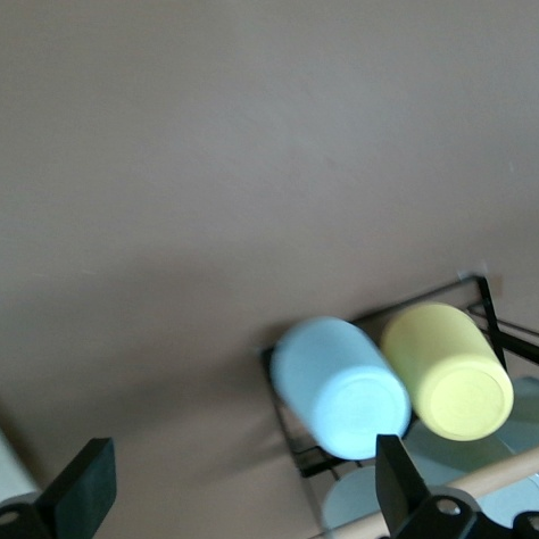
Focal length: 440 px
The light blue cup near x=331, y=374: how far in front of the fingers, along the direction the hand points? around 9.2 centimeters
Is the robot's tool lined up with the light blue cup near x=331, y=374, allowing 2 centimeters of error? no
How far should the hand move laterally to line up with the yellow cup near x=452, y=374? right: 11.5 centimeters
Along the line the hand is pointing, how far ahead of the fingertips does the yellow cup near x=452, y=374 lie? around 9.7 centimeters
